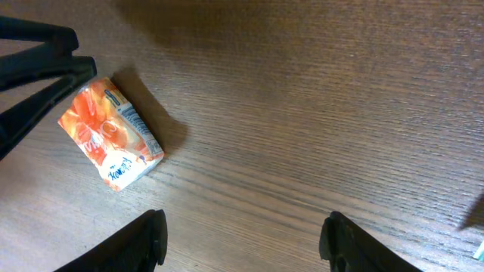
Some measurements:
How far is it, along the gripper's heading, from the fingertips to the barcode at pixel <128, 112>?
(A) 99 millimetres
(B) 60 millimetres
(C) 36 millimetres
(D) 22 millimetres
(A) 99 millimetres
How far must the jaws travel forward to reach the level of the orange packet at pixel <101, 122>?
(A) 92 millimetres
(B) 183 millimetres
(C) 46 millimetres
(A) 92 millimetres
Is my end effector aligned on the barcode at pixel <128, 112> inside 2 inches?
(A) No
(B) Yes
(A) No
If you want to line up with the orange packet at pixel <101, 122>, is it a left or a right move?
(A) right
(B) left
(B) left
